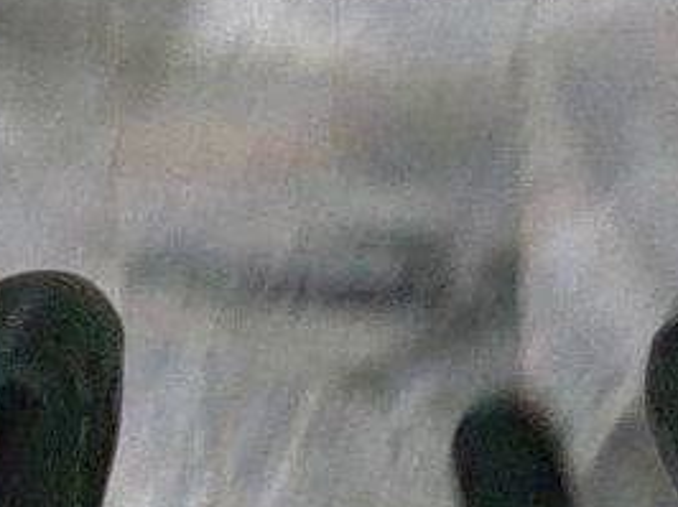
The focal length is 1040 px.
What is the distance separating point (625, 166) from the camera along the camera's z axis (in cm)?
67.0

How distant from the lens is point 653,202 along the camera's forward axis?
0.67 metres

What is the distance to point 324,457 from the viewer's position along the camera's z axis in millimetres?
663

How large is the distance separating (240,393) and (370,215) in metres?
0.14

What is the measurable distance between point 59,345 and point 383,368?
0.59 m

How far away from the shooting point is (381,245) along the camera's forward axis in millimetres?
674

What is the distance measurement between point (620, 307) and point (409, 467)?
6.69 inches

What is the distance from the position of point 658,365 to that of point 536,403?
0.56 m

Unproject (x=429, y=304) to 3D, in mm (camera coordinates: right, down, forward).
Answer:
(58, 33, 669)

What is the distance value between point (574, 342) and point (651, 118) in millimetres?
154

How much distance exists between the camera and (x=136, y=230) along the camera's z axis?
0.69 metres

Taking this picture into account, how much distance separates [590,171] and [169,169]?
0.28m

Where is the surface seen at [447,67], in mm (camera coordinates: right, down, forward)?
(71, -122, 682)

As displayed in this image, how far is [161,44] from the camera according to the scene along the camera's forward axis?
0.70 meters

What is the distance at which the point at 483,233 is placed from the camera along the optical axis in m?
0.67

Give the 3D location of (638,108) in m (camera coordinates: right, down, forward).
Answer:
(0.194, -0.094, 0.673)

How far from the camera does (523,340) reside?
66.3cm

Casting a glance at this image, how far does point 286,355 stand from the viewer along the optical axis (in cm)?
67.1
